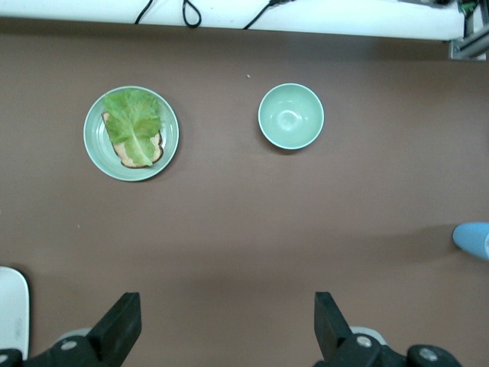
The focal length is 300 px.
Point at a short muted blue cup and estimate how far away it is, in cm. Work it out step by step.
Position in the image: (471, 236)
Edges: (470, 222), (470, 253)
Apparent size = 253 - 222 = 31 px
Physical size ~ 6.6 cm
Depth = focal length * physical size / apparent size = 300 * 6.6 / 31 = 63.9 cm
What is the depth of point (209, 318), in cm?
65.3
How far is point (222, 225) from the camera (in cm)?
65.3
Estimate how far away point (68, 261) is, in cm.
64.3
